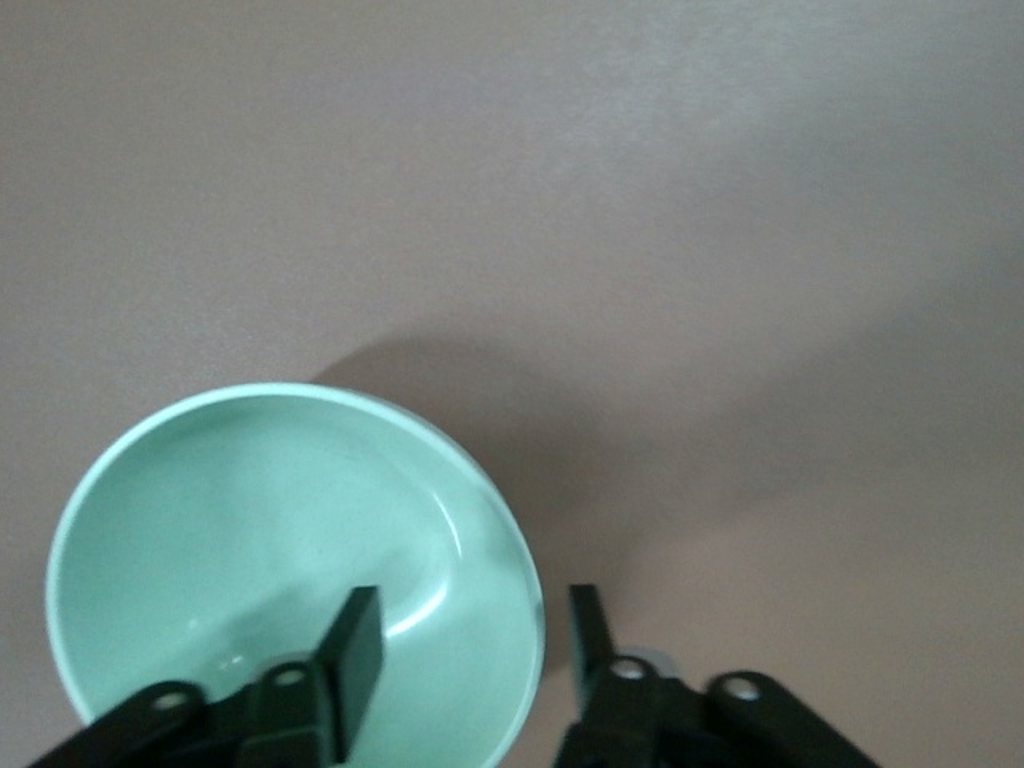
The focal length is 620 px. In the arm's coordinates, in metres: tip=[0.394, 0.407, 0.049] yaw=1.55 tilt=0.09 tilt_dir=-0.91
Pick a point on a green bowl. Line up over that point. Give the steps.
Green bowl: pixel (215, 540)
Where the gripper would land: (483, 574)
Offset right in the picture ≈ -0.079 m
Offset up in the picture ≈ 0.012 m
Picture right, in the arm's axes = (cos(yaw), sin(yaw)) = (cos(1.55), sin(1.55)) = (0.021, 1.000)
Picture up, in the arm's axes = (-sin(yaw), cos(yaw)) = (-1.000, 0.021)
Move = offset right · picture right + offset up · picture up = -0.079 · (0.021, 1.000) + 0.012 · (-1.000, 0.021) = (-0.014, -0.079) m
Target = tip + move = (0.394, 0.407) + (-0.014, -0.079) = (0.380, 0.328) m
Distance to move = √((-0.014)² + (-0.079)²) = 0.080 m
Lined up already (within 0.02 m)? 0.080 ≥ 0.02, so no
